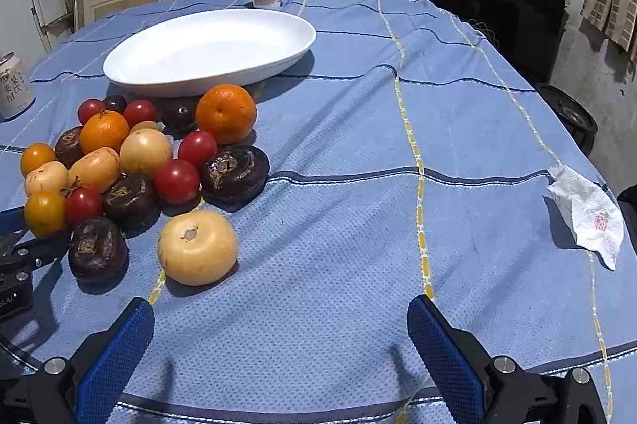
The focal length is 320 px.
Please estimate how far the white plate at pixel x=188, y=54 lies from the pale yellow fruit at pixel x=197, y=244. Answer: 12.4 in
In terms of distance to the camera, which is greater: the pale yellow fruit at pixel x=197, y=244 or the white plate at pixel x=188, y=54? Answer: the white plate
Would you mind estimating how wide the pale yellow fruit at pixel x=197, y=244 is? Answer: 1.7 in
